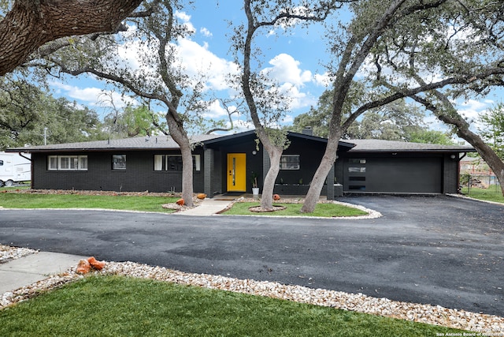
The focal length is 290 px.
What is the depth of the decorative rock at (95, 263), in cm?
417.2
